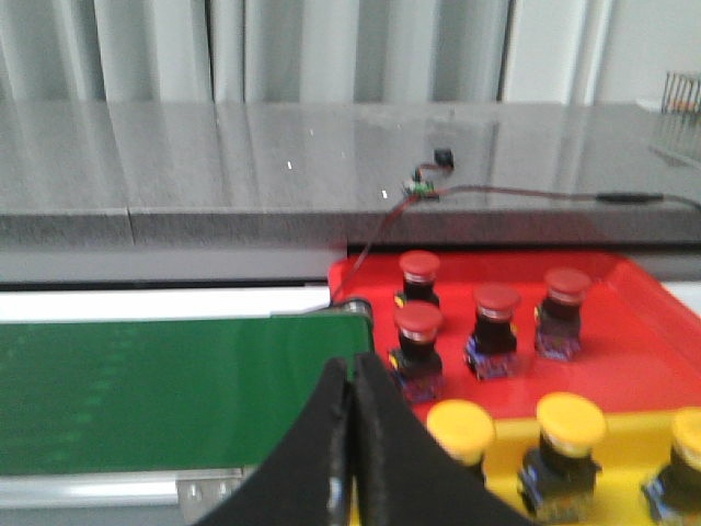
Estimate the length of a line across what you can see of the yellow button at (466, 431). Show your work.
Physical size ~ 3.6 cm
Edges: (431, 408), (487, 445)
Size in the image = sqrt((487 - 431)**2 + (445 - 408)**2) = 67 px
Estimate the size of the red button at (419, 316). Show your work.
Physical size ~ 3.5 cm
Edges: (394, 316), (441, 316)
Size in the image = 441 - 394 = 47 px
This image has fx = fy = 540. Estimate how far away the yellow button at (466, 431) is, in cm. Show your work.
Distance from the camera = focal length * physical size / size in the image = 540 * 3.6 / 67 = 29.0 cm
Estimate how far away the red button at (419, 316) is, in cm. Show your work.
Distance from the camera = focal length * physical size / size in the image = 540 * 3.5 / 47 = 40.2 cm
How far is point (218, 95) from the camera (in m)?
1.115
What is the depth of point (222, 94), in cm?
110.9
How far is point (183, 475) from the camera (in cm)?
28.1
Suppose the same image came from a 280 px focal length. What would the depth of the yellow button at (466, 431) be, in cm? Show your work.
Distance from the camera = focal length * physical size / size in the image = 280 * 3.6 / 67 = 15.0 cm
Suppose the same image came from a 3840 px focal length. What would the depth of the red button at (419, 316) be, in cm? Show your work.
Distance from the camera = focal length * physical size / size in the image = 3840 * 3.5 / 47 = 286.0 cm
